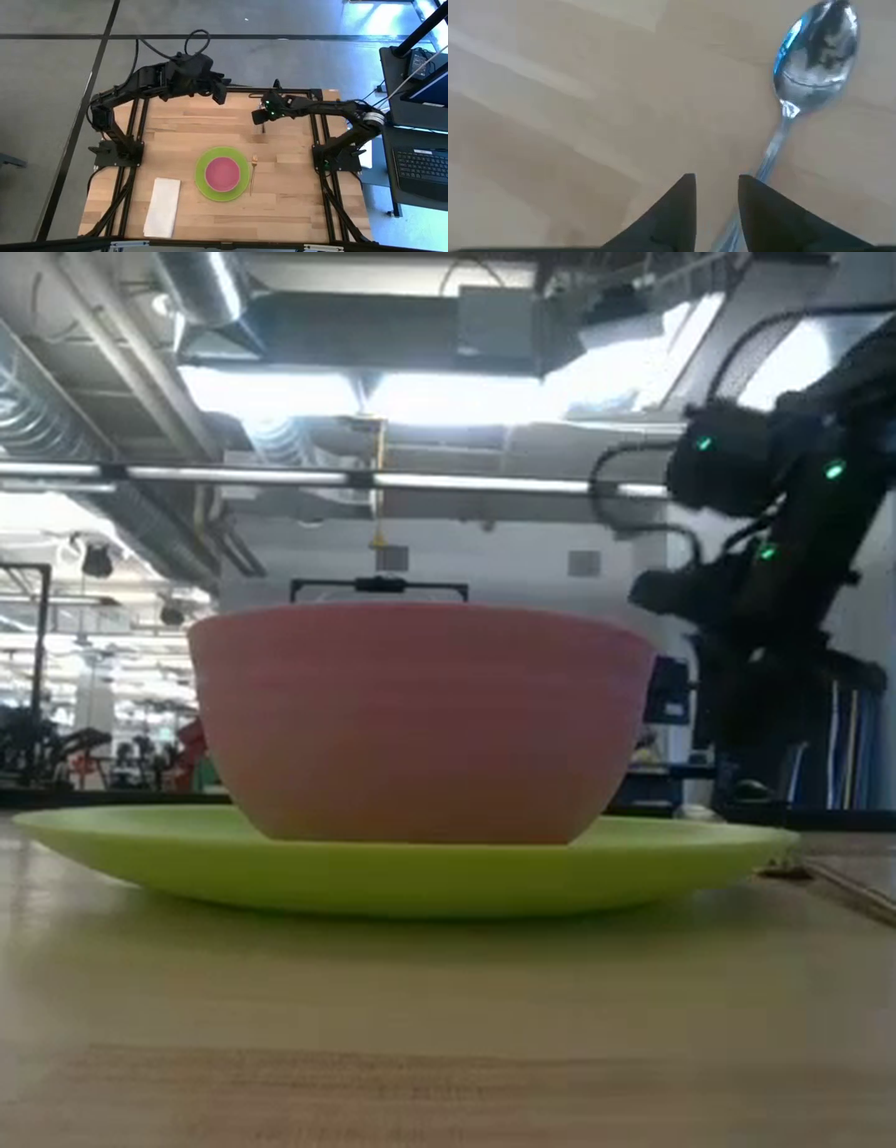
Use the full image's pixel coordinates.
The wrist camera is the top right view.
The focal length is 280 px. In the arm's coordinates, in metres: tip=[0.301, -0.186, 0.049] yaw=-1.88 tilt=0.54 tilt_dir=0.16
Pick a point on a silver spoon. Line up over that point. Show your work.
Silver spoon: at (814, 49)
Where the gripper would land: (739, 183)
Offset right in the image ≈ 0.045 m
Offset up in the image ≈ 0.076 m
Image right, in the arm's axes = (cos(yaw), sin(yaw)) = (cos(-1.88), sin(-1.88)) = (-0.304, -0.953)
Image up, in the arm's axes = (-sin(yaw), cos(yaw)) = (0.953, -0.304)
Move = offset right × image right + offset up × image up = 0.045 × (-0.304, -0.953) + 0.076 × (0.953, -0.304) = (0.059, -0.066) m
Goal = tip + move = (0.301, -0.186) + (0.059, -0.066) = (0.360, -0.252) m
Distance to move = √(0.059² + (-0.066)²) = 0.089 m
Lined up to begin with (within 0.02 m)? 0.089 ≥ 0.02, so no
